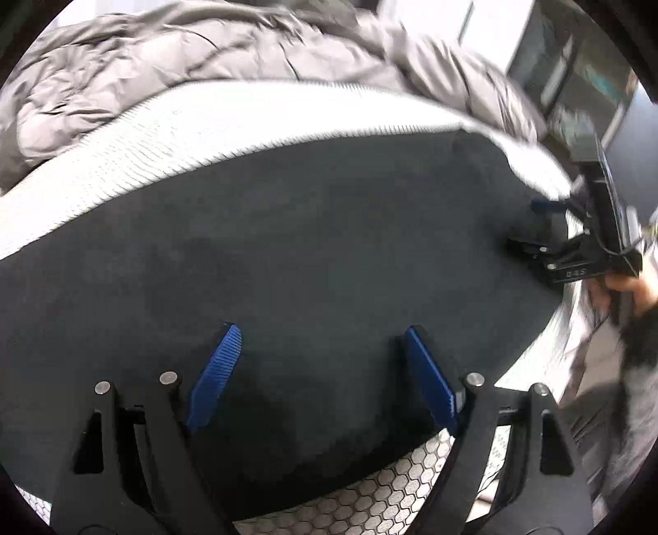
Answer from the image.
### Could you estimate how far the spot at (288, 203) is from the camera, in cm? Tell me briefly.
From the lens, the spot at (288, 203) is about 20.3 centimetres away.

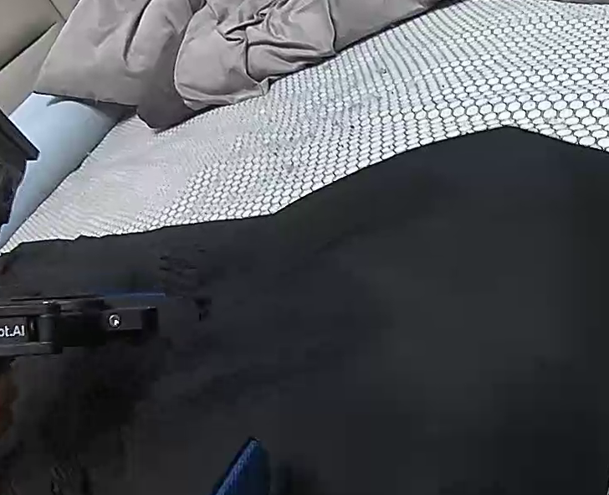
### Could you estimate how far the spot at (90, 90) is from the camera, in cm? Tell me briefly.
From the lens, the spot at (90, 90) is about 86.0 centimetres away.

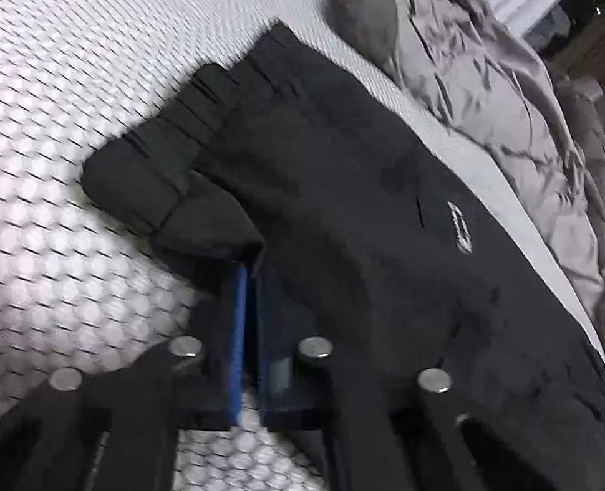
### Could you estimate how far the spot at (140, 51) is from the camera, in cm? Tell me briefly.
From the lens, the spot at (140, 51) is about 21.5 centimetres away.

